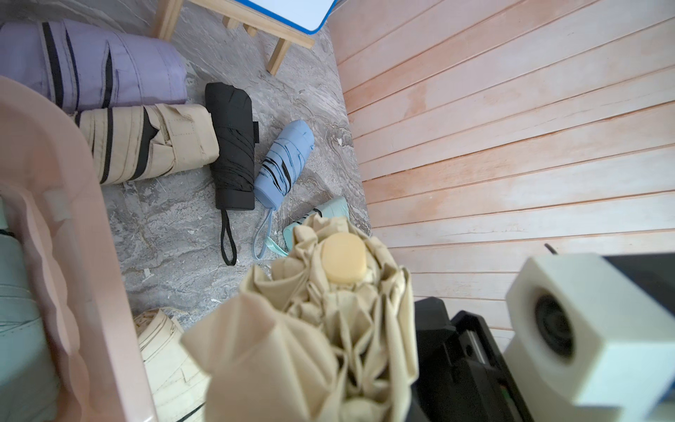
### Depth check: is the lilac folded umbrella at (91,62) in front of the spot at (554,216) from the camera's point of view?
Yes.

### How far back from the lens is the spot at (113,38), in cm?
The depth of the spot at (113,38) is 21.1 cm.

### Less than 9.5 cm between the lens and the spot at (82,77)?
No.

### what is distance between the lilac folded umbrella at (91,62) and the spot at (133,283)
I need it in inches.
Taking depth into account, the lilac folded umbrella at (91,62) and the spot at (133,283) are 7.3 in apart.

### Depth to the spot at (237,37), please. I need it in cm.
In camera coordinates, the spot at (237,37) has a depth of 36.5 cm.

